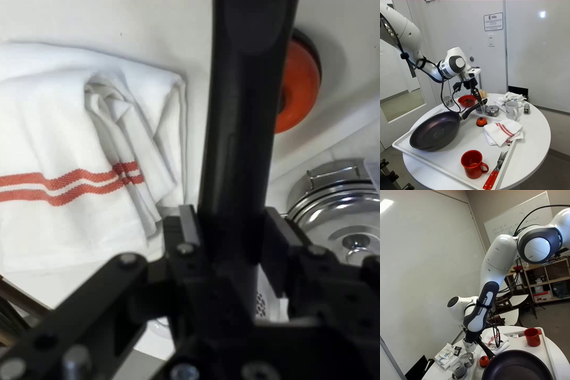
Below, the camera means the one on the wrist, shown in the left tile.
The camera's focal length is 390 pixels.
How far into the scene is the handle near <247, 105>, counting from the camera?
Approximately 5.6 inches.

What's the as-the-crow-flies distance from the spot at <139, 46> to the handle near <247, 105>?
Approximately 6.4 inches.

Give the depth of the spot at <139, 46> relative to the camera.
Approximately 10.9 inches.

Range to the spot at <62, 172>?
Approximately 11.2 inches.

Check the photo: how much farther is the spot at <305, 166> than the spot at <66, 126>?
Approximately 2.0 inches.

